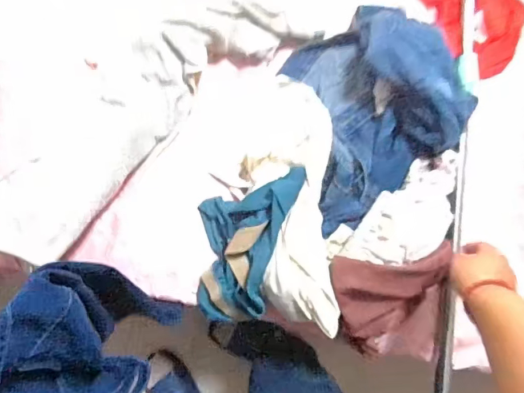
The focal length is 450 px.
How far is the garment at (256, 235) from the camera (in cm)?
68.1
